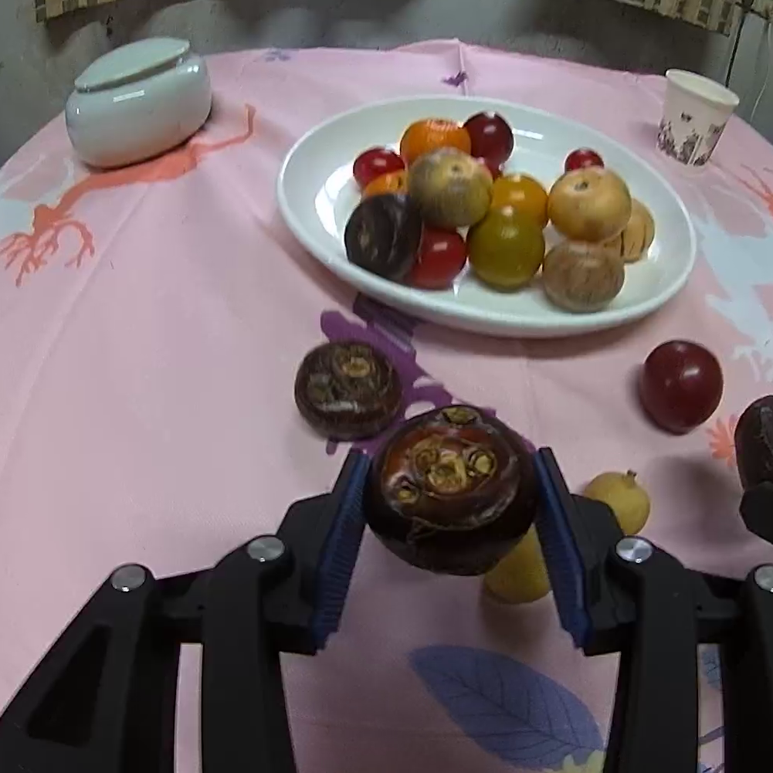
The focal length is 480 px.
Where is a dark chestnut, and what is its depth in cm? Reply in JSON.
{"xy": [449, 484], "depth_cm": 10.2}
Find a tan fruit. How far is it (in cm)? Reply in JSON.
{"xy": [591, 202], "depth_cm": 22.5}
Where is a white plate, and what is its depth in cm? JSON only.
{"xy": [316, 191], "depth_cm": 27.2}
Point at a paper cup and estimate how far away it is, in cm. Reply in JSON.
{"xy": [699, 108], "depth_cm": 33.2}
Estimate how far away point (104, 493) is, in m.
0.15
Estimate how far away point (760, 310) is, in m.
0.26
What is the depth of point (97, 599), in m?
0.06
